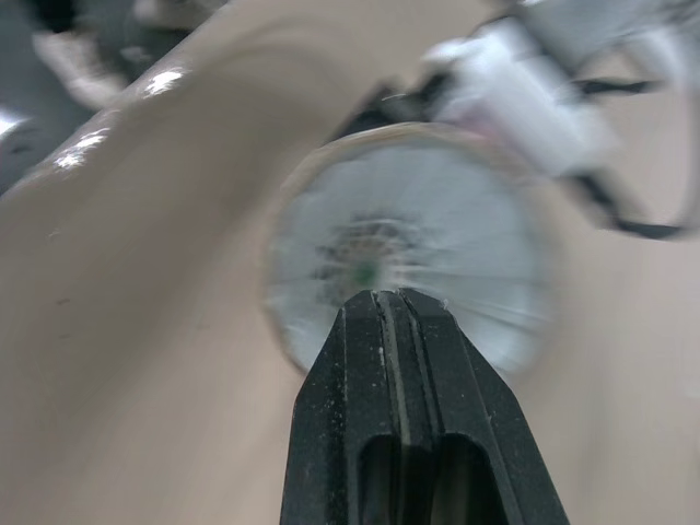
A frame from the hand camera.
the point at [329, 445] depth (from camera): 5.7 centimeters
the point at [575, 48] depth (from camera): 14.3 centimeters
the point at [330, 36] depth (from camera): 28.6 centimeters
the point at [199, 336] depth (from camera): 19.2 centimeters
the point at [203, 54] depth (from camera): 25.1 centimeters
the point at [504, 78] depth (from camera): 14.2 centimeters
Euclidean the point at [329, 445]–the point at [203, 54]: 25.8 centimeters
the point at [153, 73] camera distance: 23.7 centimeters
